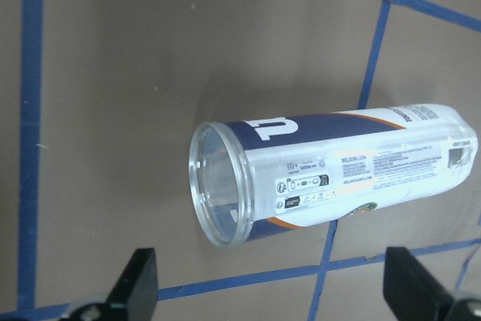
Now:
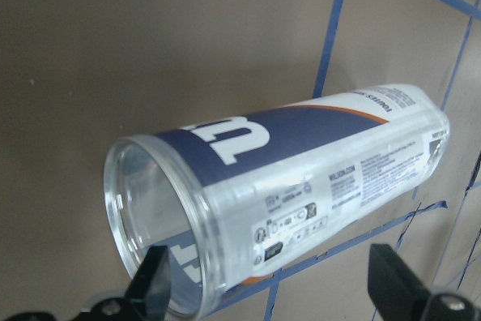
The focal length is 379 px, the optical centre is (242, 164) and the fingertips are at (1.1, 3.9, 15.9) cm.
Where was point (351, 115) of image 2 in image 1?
[370, 121]
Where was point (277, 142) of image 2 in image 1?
[303, 132]
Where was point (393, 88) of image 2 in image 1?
[421, 106]
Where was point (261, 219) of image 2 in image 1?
[282, 176]
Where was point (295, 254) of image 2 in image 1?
[314, 215]
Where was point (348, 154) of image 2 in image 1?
[361, 146]
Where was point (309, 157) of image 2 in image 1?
[326, 144]
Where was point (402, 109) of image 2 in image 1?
[423, 120]
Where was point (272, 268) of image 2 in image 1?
[293, 217]
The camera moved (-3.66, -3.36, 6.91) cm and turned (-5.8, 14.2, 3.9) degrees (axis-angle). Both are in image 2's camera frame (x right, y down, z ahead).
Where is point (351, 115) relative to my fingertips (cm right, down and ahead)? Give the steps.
Match in image 1: (370, 121)
Lens distortion: small
Corrected for the turn = (370, 121) rotated by (5.8, -14.2, -3.9) degrees = (269, 79)
Disparity in x = 269 - 351 = -82 px
Pixels from centre = 269 - 242 = 27 px
Depth = (focal length * move right - pixels from centre * move ahead) / disparity = (379 * (-3.66) - 27 * 6.91) / (-82) = (-1387.14 - 186.57) / (-82) = -1573.71 / (-82) = 19.2 cm
Right of the camera = (x - centre x) * depth / focal length = (351 - 242) * 19.2 / 379 = 5.5 cm
Down from the camera = (y - centre y) * depth / focal length = (115 - 164) * 19.2 / 379 = -2.5 cm
From the fingertips = (right, down, depth) - fingertips = (5.5, -2.5, 19.2) - (1.1, 3.9, 15.9) = (4.4, -6.4, 3.3) cm
Would the fingertips close on that exact spot? no
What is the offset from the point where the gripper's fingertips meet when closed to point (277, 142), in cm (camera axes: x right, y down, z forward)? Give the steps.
Match in image 1: (303, 132)
Lens distortion: small
Corrected for the turn = (303, 132) rotated by (5.8, -14.2, -3.9) degrees = (205, 92)
Disparity in x = 205 - 277 = -72 px
Pixels from centre = 205 - 242 = -37 px
Depth = (focal length * move right - pixels from centre * move ahead) / disparity = (379 * (-3.66) - (-37) * 6.91) / (-72) = (-1387.14 - (-255.67)) / (-72) = -1131.47 / (-72) = 15.7 cm
Right of the camera = (x - centre x) * depth / focal length = (277 - 242) * 15.7 / 379 = 1.4 cm
Down from the camera = (y - centre y) * depth / focal length = (142 - 164) * 15.7 / 379 = -0.9 cm
From the fingertips = (right, down, depth) - fingertips = (1.4, -0.9, 15.7) - (1.1, 3.9, 15.9) = (0.3, -4.8, -0.2) cm
Would the fingertips close on that exact spot? no
